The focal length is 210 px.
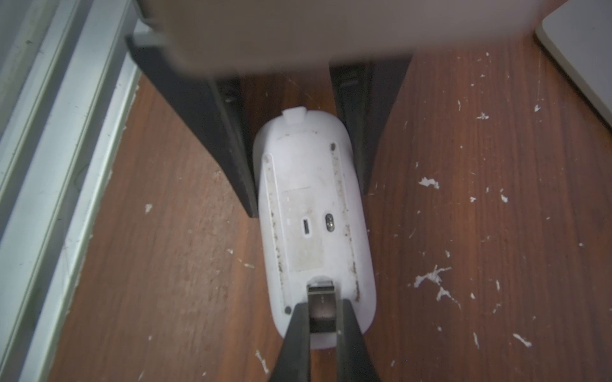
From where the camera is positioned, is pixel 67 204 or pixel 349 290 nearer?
pixel 349 290

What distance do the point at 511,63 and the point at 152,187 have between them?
10.81 inches

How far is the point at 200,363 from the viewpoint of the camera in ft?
0.361

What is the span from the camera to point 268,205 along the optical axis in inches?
4.08

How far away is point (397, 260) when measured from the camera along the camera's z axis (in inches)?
5.18

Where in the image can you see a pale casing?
[297, 30]

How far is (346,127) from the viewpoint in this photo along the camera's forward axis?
0.388 feet

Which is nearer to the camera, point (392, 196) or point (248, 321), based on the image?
point (248, 321)

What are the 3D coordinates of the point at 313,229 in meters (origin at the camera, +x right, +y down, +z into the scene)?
(0.000, 0.016, 0.100)

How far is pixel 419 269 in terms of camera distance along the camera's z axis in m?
0.131

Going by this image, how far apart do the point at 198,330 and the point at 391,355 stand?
107 millimetres

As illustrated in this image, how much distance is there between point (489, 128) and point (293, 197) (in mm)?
154

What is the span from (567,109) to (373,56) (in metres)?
0.199

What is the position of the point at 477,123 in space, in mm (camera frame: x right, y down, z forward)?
(118, -47, 155)

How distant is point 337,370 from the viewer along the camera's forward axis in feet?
0.267

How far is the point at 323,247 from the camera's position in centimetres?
9.8

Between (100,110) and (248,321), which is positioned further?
(100,110)

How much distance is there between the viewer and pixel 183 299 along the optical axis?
0.117 m
